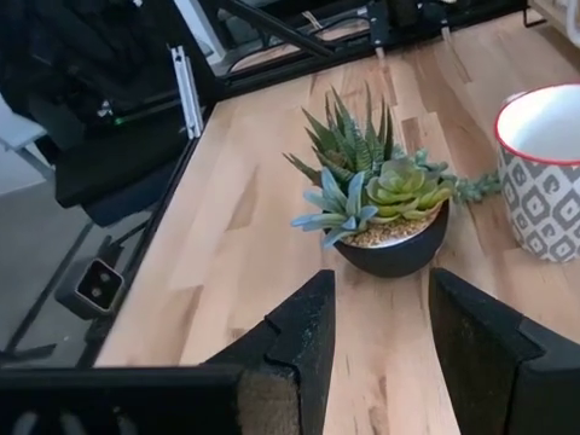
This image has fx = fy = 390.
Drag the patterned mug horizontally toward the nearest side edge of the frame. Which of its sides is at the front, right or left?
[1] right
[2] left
1

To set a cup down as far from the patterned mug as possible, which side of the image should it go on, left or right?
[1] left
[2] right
1

